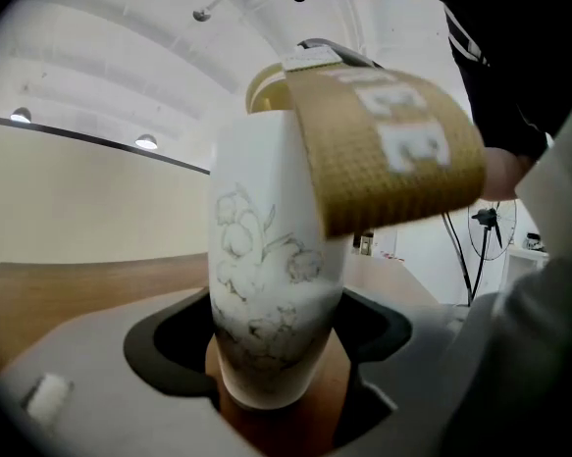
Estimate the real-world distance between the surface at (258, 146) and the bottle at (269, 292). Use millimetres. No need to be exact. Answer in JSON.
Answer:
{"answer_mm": 67}
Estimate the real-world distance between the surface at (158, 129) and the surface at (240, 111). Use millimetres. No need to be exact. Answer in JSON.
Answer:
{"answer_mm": 2547}
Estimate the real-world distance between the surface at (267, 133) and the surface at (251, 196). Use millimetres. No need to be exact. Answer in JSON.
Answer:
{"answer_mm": 29}
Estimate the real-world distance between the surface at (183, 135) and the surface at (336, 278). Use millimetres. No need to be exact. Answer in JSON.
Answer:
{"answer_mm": 5117}
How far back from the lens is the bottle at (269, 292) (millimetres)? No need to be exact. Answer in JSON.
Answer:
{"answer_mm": 67}
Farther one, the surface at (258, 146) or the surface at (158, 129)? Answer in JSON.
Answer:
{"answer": "surface at (158, 129)"}
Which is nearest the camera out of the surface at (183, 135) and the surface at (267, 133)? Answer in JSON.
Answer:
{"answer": "surface at (267, 133)"}
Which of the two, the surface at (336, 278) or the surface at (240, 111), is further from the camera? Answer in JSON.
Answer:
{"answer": "surface at (240, 111)"}
